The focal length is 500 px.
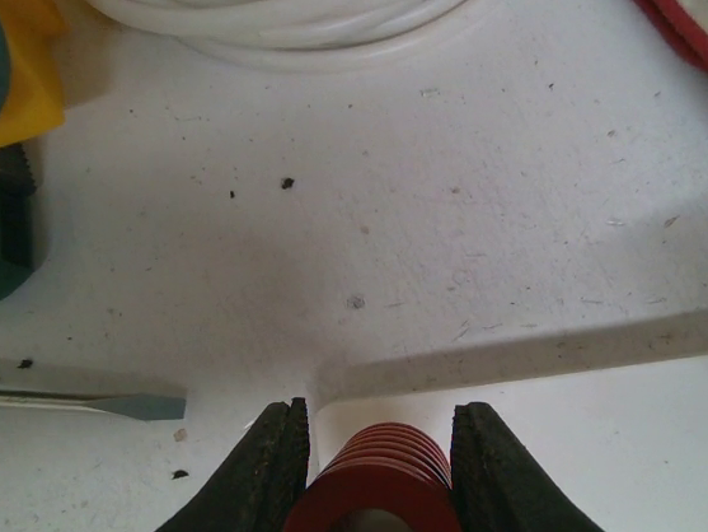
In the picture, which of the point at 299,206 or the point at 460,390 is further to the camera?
the point at 299,206

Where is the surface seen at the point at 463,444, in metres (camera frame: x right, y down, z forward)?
(0.020, 0.032, 0.088)

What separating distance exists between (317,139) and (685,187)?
0.131 meters

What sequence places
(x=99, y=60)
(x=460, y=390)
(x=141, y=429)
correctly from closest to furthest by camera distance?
1. (x=460, y=390)
2. (x=141, y=429)
3. (x=99, y=60)

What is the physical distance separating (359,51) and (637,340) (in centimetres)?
13.9

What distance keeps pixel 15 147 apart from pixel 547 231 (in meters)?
0.189

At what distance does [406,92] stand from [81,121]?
0.405 ft

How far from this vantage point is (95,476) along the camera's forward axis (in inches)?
6.65

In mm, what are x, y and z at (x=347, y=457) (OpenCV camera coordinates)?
(-1, 33, 87)

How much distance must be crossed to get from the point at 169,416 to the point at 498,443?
123 millimetres

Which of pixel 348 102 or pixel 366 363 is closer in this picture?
pixel 366 363

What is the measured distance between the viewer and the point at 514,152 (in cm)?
17.3

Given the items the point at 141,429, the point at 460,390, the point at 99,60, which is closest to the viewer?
the point at 460,390

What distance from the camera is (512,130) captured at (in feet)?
0.573

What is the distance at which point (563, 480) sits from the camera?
14.1 centimetres

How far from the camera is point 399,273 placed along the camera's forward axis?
6.57 inches

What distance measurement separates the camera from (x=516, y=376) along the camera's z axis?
158mm

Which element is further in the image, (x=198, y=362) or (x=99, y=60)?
(x=99, y=60)

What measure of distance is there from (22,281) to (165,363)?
0.055m

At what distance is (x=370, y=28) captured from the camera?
17.6 cm

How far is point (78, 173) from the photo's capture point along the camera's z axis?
0.617ft

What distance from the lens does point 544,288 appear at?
16.1 cm

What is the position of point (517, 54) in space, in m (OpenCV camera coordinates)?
(0.061, -0.079, 0.180)
